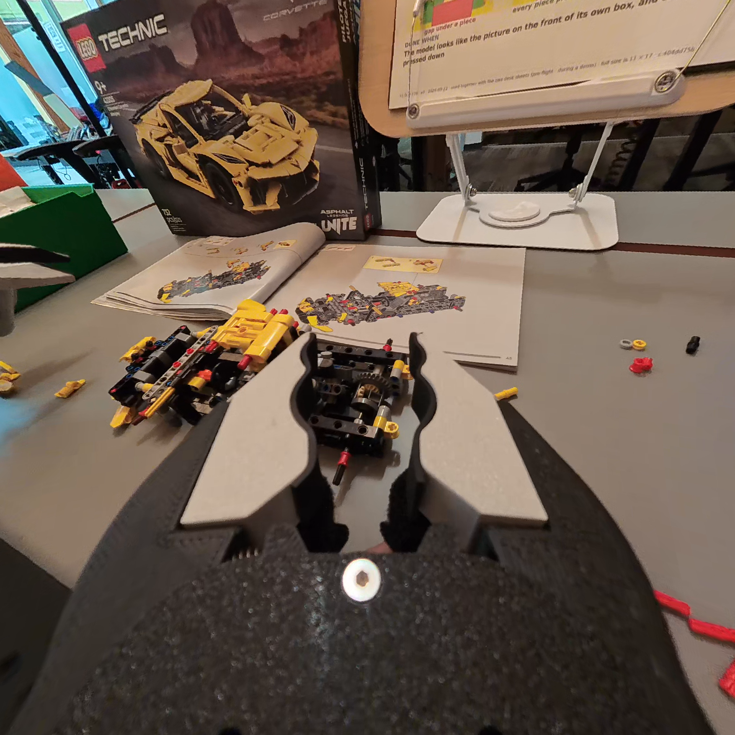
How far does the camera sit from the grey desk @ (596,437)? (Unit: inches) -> I'd say 7.3in.
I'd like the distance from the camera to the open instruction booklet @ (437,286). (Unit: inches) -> 12.7in or so.
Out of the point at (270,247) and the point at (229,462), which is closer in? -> It's the point at (229,462).
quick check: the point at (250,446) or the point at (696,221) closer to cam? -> It looks like the point at (250,446) is nearer.
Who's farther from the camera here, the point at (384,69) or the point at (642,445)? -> I think the point at (384,69).
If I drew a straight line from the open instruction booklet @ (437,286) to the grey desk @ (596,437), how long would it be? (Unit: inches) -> Straight line: 7.8in.
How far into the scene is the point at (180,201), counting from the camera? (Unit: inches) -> The point at (180,201) sits about 19.7in away.
